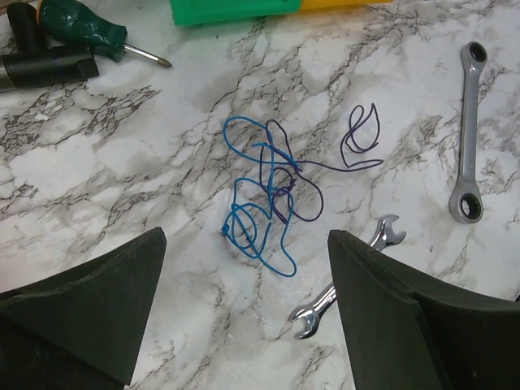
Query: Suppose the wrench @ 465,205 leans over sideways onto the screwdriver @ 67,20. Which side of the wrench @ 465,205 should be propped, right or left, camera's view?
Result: left
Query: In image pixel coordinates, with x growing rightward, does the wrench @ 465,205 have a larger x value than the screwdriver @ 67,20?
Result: yes
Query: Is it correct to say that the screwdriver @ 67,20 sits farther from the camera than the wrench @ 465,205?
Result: no
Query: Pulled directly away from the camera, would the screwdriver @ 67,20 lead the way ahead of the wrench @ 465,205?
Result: no
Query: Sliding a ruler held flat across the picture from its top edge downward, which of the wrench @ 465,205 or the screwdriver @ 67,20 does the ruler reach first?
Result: the screwdriver
